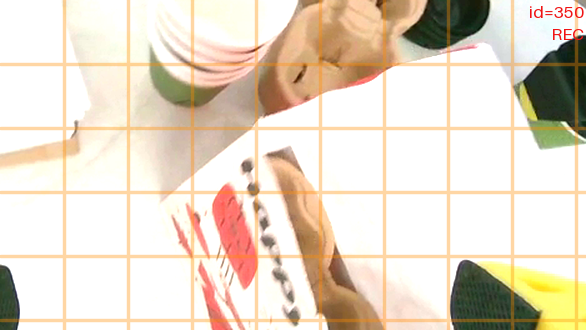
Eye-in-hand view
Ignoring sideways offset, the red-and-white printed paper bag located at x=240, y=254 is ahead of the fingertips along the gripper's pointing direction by 10 centimetres.
